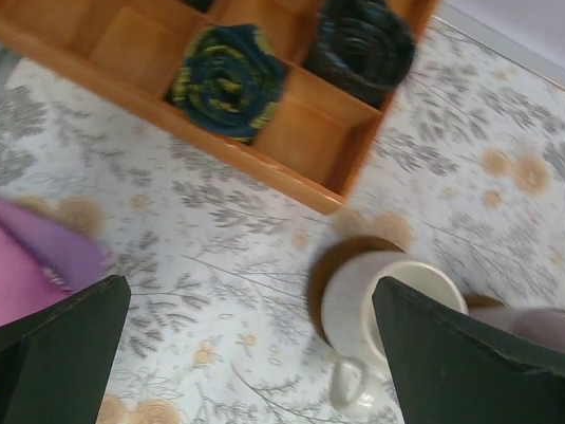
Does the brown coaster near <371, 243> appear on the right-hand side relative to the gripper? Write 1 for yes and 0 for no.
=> 1
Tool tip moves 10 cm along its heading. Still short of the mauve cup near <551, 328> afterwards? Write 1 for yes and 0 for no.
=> 0
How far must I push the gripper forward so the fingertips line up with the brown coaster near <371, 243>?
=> Roughly 0.149 m
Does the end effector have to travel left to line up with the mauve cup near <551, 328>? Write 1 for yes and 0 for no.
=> 0
